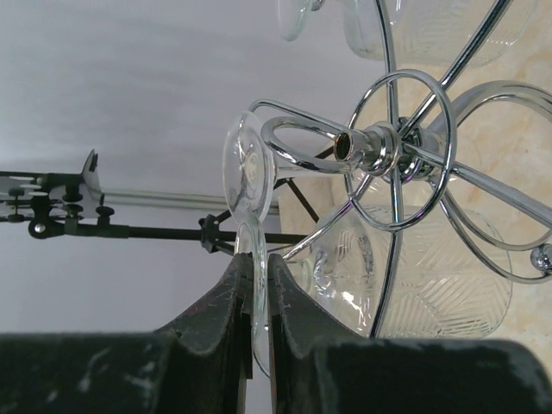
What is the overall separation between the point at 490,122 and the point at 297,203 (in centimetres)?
51.9

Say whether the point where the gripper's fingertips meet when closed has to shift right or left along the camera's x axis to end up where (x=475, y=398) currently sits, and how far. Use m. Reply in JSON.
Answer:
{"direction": "right", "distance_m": 0.023}

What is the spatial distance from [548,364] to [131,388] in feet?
1.537

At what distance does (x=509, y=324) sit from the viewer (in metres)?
0.414

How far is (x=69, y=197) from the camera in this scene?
49.8cm

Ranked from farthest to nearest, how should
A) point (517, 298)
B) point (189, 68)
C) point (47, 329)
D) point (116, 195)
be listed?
point (116, 195) → point (47, 329) → point (189, 68) → point (517, 298)

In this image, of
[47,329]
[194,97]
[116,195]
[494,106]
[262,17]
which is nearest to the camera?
[494,106]

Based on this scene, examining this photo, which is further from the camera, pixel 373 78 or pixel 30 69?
pixel 373 78

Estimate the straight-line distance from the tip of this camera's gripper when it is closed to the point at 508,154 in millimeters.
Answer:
403

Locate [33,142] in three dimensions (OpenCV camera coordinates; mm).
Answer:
(-462, -122, 697)

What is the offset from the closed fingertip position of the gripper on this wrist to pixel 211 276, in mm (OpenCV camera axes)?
(-154, 152, 779)

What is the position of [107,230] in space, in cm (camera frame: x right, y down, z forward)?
(-25.7, 3.6, 56.2)

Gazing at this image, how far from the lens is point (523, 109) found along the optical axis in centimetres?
41.8

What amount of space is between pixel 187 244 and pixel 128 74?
46.7 centimetres

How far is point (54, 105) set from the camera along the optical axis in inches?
24.40

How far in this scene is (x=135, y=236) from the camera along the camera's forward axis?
581 mm

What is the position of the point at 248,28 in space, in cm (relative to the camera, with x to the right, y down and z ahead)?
(-3.9, -25.5, 53.0)

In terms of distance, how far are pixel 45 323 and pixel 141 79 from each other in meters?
0.537

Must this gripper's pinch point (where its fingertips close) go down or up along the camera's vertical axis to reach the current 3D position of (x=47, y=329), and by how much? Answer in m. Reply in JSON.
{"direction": "down", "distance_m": 0.230}

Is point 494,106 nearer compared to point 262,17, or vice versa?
point 494,106

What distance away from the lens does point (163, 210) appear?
37.31 inches

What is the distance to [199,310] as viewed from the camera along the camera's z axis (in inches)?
3.48

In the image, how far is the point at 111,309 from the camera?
81.0 cm

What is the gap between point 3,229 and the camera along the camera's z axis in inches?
31.01

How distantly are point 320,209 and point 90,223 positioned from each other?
0.455m

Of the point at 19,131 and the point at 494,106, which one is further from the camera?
the point at 19,131
